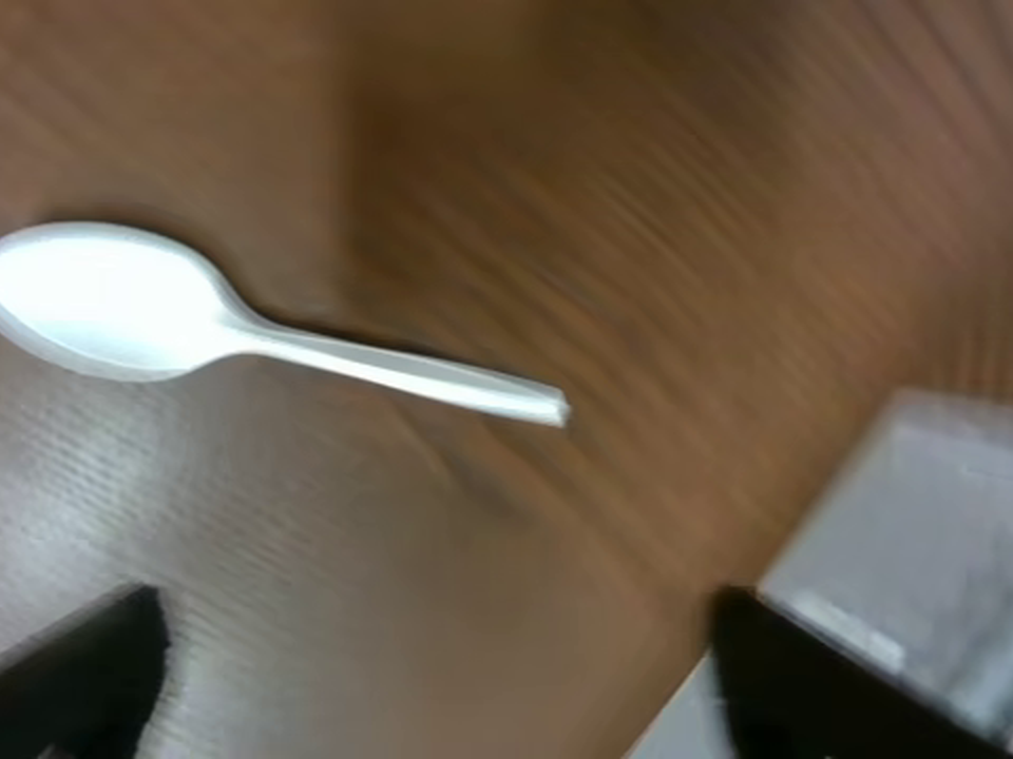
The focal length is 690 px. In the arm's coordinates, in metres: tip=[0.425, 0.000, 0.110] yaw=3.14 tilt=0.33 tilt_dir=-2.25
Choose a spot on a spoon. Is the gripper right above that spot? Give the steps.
Spoon: at (100, 294)
Going straight down, the gripper lands at: (343, 411)
Offset right in the image ≈ -0.065 m
Offset up in the image ≈ 0.037 m
Image right, in the arm's axes = (cos(yaw), sin(yaw)) = (cos(3.14), sin(3.14)) = (-1.000, 0.002)
Image up, in the arm's axes = (-sin(yaw), cos(yaw)) = (-0.002, -1.000)
Move = offset right · image right + offset up · image up = -0.065 · (-1.000, 0.002) + 0.037 · (-0.002, -1.000) = (0.065, -0.037) m
Target = tip + move = (0.425, 0.000) + (0.065, -0.037) = (0.490, -0.037) m
Length of the move = √(0.065² + (-0.037)²) = 0.075 m
Lined up (within 0.02 m)? 0.075 ≥ 0.02, so no
